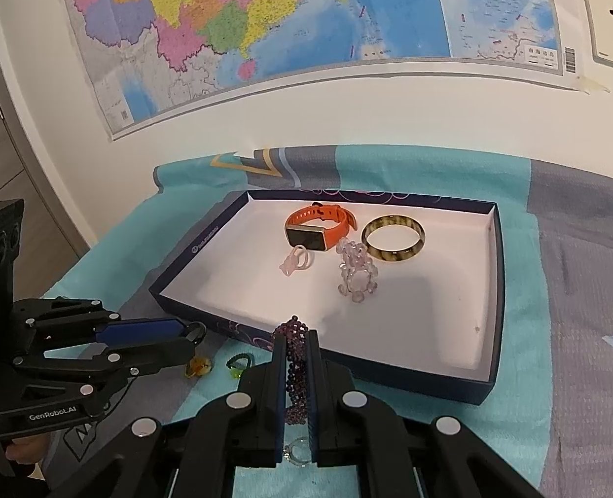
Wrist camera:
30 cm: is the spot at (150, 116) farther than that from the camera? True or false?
True.
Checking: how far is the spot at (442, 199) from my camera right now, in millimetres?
272
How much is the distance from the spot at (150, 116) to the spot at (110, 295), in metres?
0.40
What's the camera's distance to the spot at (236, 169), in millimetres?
490
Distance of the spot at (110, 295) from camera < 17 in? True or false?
True.
